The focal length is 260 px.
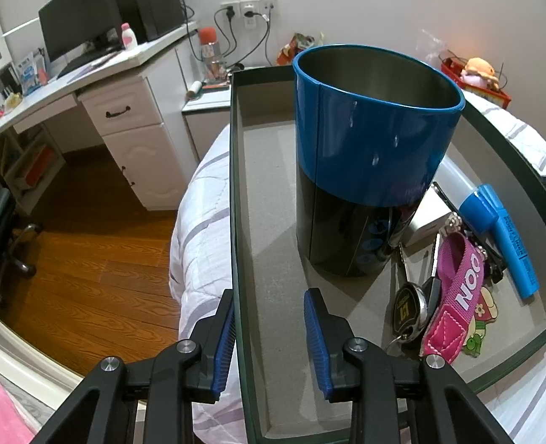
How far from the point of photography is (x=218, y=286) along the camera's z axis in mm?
149

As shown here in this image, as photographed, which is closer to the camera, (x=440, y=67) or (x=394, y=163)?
(x=394, y=163)

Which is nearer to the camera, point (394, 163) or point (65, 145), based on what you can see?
point (394, 163)

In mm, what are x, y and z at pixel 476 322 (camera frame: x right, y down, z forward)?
(128, 61, 117)

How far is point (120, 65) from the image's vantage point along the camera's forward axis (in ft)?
1.87

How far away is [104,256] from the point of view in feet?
3.34

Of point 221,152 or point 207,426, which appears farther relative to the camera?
point 221,152

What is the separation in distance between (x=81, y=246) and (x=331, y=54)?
55.76 inches

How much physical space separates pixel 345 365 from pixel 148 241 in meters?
1.14

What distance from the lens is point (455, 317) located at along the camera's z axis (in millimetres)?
99

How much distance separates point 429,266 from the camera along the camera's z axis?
0.473 ft

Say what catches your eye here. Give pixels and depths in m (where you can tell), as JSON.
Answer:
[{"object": "monitor", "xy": [78, 24]}, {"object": "blue tube", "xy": [504, 235]}, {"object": "small tape measure", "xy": [409, 311], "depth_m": 0.115}, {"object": "pink strap keychain", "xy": [460, 290], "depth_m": 0.106}, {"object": "shallow dark-green tray", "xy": [239, 222]}]

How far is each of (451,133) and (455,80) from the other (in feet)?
3.84

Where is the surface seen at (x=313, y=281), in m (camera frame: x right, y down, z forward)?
(0.024, 0.035, 0.149)

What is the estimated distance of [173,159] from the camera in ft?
2.92

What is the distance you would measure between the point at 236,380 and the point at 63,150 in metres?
2.30

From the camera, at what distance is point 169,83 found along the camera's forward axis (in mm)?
767

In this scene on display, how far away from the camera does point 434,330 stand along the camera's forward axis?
0.10m
